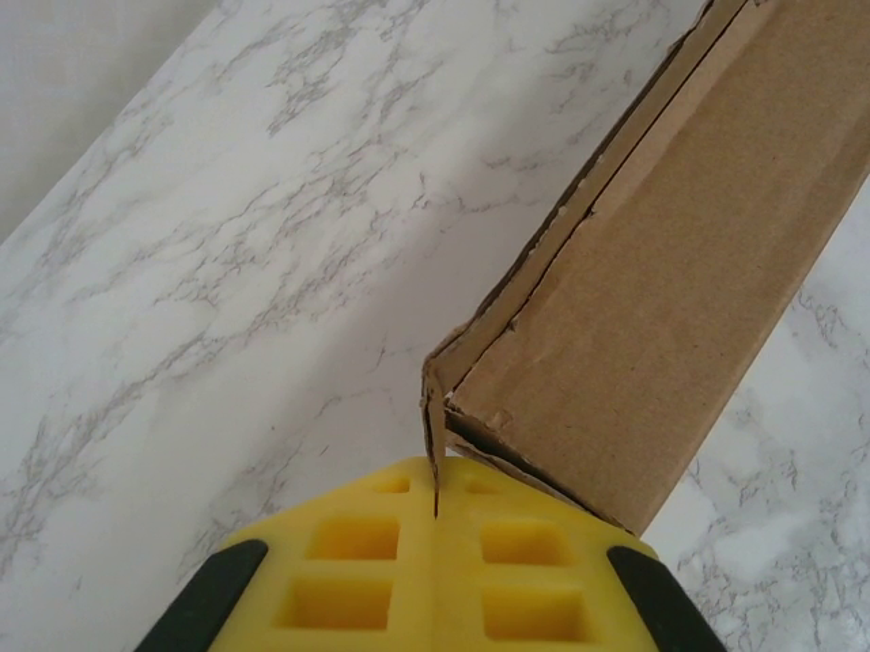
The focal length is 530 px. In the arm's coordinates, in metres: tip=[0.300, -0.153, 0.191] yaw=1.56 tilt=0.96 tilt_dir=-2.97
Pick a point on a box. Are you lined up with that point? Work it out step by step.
Box: at (593, 370)
Where the gripper would land if lowered vertically: (534, 535)
Error right in the image ≈ 0.030 m
Error up in the image ≈ 0.027 m
Image right, in the arm's axes = (cos(yaw), sin(yaw)) = (cos(1.56), sin(1.56)) = (0.011, 1.000)
Image up, in the arm's axes = (-sin(yaw), cos(yaw)) = (-1.000, 0.011)
Move = error right × image right + error up × image up = 0.030 × (0.011, 1.000) + 0.027 × (-1.000, 0.011) = (-0.027, 0.030) m
Goal = tip + move = (0.300, -0.153) + (-0.027, 0.030) = (0.273, -0.123) m
Distance to move = √((-0.027)² + 0.030²) = 0.040 m
Lined up (within 0.02 m)? 0.040 ≥ 0.02, so no
